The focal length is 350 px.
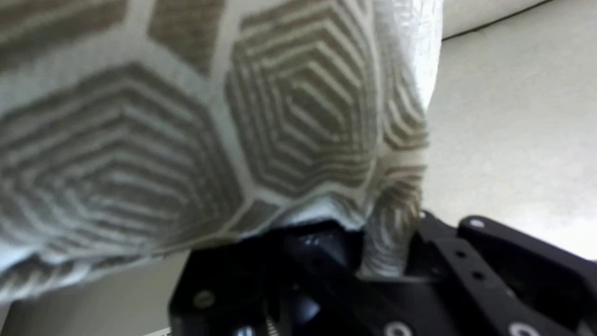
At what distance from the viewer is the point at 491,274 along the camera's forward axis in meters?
0.090

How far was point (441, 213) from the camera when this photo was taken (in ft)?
1.774

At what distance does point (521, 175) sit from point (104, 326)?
103.3 cm

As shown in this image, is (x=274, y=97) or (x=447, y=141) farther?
(x=447, y=141)

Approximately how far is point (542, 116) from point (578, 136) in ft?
0.178

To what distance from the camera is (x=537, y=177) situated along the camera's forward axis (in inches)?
20.44

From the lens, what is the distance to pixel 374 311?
7.4cm

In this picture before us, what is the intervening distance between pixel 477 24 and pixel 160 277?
0.969 m

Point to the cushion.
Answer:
(303, 106)

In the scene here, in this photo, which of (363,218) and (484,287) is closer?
(484,287)

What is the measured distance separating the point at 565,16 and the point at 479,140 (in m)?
0.266

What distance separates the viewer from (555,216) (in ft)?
1.664

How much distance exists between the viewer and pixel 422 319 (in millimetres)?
81

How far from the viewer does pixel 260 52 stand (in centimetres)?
7.2

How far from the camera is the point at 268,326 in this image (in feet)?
0.297

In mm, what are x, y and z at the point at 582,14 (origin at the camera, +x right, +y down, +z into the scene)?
(466, -252, 576)

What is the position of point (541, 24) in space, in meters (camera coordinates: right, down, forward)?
(0.408, -0.240, 0.589)

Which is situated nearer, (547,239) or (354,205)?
(354,205)
